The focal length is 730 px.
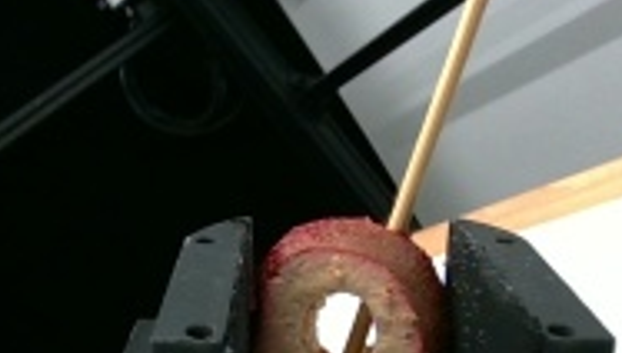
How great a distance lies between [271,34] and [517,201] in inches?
43.20

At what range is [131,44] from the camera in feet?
4.945

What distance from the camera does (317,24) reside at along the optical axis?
1718mm

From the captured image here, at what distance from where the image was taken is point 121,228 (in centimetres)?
142.7

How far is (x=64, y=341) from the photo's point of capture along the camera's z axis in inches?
51.59

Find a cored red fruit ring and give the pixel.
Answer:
(350,331)

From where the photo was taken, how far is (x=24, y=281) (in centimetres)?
129.8

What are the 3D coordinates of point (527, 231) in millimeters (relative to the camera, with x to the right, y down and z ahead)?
(143, 37, 482)

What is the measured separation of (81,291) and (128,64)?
0.479 m

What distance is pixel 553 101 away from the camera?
1.522 meters

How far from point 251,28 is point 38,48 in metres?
0.423

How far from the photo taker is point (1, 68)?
1366 millimetres

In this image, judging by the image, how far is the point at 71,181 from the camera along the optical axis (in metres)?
1.393

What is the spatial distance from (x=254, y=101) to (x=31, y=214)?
0.502 metres

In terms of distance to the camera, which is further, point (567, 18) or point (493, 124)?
point (493, 124)

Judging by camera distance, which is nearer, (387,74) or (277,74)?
(277,74)

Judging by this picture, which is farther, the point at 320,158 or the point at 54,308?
the point at 320,158

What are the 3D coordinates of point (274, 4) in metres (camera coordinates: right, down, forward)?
(-0.081, -0.367, 1.603)
